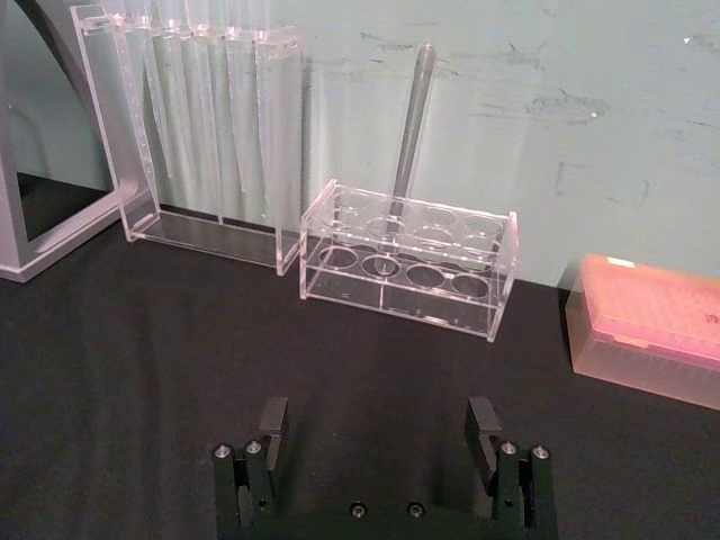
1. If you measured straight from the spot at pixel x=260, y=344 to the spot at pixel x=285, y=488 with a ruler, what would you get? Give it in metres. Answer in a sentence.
The distance of the spot at pixel x=260, y=344 from the spot at pixel x=285, y=488 is about 0.106 metres.
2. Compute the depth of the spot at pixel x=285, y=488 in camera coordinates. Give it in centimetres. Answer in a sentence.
Looking through the camera, the spot at pixel x=285, y=488 is about 22.9 centimetres away.
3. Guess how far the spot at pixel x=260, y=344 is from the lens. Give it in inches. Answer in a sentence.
From where the picture was taken, the spot at pixel x=260, y=344 is about 12.2 inches away.
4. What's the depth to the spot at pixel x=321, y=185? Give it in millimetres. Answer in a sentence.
The spot at pixel x=321, y=185 lies at roughly 407 millimetres from the camera.
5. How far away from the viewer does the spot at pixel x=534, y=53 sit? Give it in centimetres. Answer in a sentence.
In this image, the depth of the spot at pixel x=534, y=53 is roughly 30.3 centimetres.
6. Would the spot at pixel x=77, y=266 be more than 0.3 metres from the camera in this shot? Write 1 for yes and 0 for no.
1
